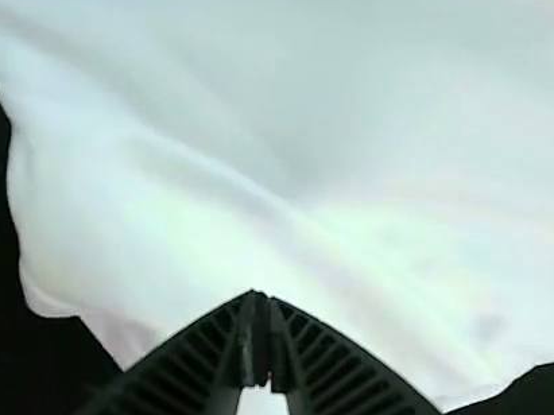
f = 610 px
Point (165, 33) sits 5.5 in from the camera.
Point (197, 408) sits 3.8 in from the camera.
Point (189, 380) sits 4.0 in from the camera.
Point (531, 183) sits 6.1 in from the camera.
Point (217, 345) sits 4.5 in from the camera.
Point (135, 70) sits 5.6 in from the camera.
